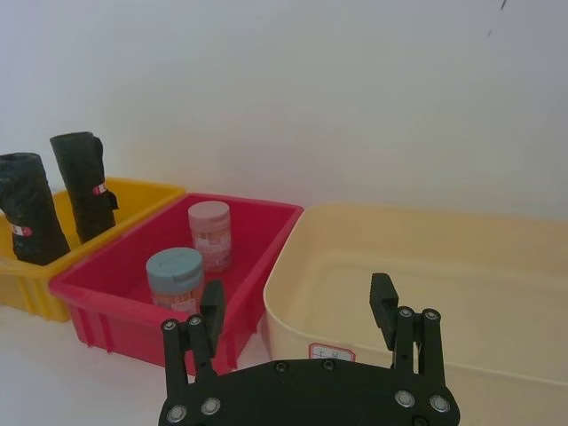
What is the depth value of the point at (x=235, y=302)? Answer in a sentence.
The image puts the point at (x=235, y=302) at a depth of 28.3cm.

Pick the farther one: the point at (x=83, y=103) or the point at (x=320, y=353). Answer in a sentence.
Comparing the point at (x=83, y=103) with the point at (x=320, y=353), the object at greater depth is the point at (x=83, y=103).

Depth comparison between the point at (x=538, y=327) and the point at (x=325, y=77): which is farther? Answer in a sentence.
In this photo, of the point at (x=538, y=327) and the point at (x=325, y=77), the more distant one is the point at (x=325, y=77).

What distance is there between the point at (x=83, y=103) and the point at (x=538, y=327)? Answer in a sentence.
Going straight from the point at (x=83, y=103) to the point at (x=538, y=327) covers 68.8cm.

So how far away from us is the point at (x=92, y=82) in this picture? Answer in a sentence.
From where the picture was taken, the point at (x=92, y=82) is about 54.5cm away.

